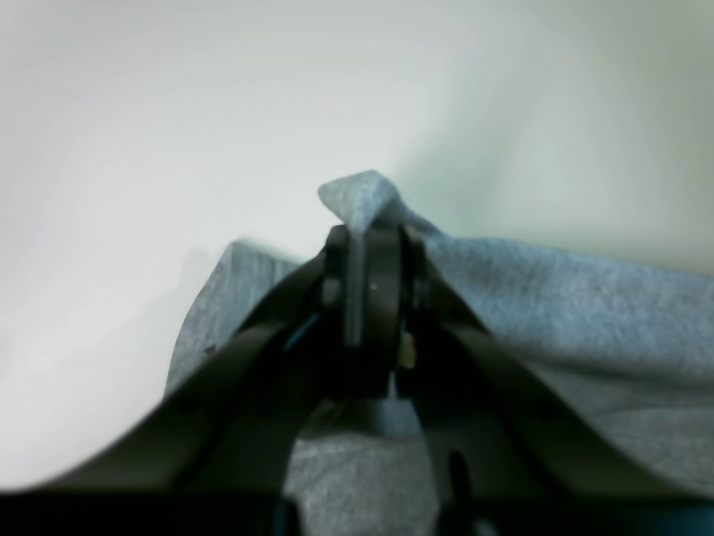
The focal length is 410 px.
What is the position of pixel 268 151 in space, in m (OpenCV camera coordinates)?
(-0.051, -0.067, 0.238)

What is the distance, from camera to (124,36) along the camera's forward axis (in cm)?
22.0

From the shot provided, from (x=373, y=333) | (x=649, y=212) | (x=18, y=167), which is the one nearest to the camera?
(x=373, y=333)

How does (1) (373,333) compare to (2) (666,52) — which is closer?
(1) (373,333)

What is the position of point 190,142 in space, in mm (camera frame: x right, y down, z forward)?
(-91, -69, 227)

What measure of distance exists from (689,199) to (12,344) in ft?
1.451

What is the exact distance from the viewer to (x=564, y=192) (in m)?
0.270

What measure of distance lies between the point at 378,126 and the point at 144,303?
0.546 ft

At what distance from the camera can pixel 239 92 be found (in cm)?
23.5

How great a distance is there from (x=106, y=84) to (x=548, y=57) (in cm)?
27.3

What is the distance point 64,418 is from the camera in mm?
205

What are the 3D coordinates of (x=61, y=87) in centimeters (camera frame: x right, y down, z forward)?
(-15.0, -9.2, 21.1)

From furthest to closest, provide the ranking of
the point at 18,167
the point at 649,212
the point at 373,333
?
the point at 649,212
the point at 18,167
the point at 373,333

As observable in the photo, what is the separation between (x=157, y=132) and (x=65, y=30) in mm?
65

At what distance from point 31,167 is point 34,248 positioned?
4.0cm

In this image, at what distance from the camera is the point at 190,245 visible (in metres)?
0.224

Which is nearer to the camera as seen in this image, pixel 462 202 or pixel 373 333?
pixel 373 333

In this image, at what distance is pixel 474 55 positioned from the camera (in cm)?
26.0

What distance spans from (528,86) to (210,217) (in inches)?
8.72

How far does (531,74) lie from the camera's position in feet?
0.883

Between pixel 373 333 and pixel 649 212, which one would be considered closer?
pixel 373 333

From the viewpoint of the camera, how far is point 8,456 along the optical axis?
198mm

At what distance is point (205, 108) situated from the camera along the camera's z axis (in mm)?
230
